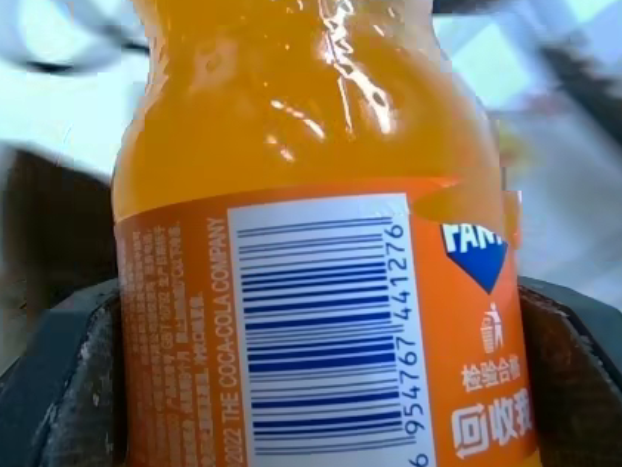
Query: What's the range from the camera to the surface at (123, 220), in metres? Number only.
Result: 0.079
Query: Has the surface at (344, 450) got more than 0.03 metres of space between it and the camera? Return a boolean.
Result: true
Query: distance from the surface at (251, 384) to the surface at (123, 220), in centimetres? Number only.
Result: 3.0
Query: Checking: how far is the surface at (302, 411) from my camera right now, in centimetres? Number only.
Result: 6.5
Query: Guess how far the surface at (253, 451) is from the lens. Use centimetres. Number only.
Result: 6.5
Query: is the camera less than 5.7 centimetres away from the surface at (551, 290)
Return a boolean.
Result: false
